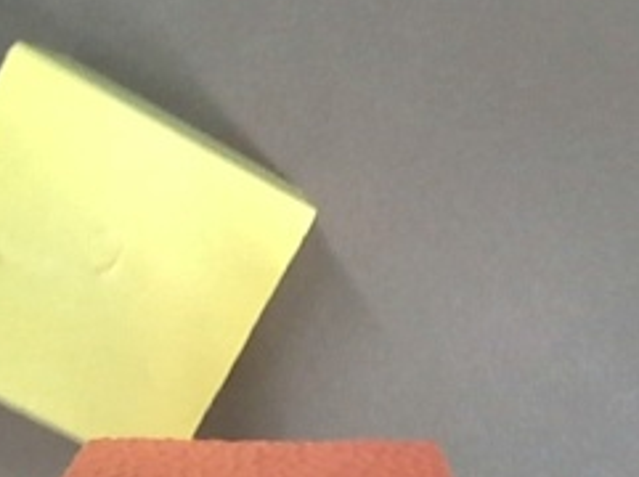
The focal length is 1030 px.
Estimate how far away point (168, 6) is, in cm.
23.8
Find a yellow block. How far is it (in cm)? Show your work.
Pixel: (99, 261)
Edges: (24, 408), (169, 119)
Size in the image = √((169 − 24)² + (408 − 119)²) = 323 px
Actual size ≈ 6.1 cm
Depth = focal length × actual size ÷ size in the image = 1030 × 6.1 ÷ 323 = 19.5 cm
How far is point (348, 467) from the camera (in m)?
0.160
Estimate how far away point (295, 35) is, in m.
0.241
